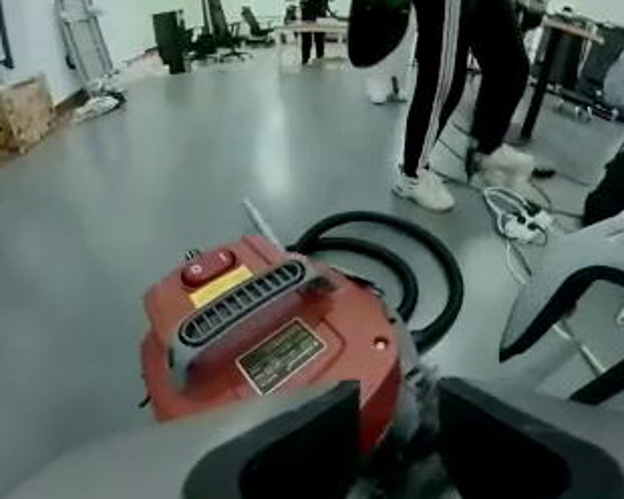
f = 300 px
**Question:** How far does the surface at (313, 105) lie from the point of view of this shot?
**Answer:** approx. 2124 millimetres

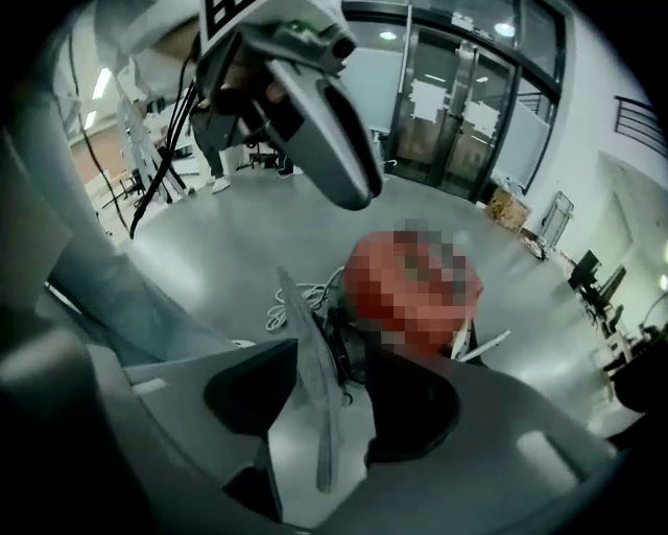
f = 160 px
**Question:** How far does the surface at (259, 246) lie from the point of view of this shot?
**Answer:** approx. 939 millimetres

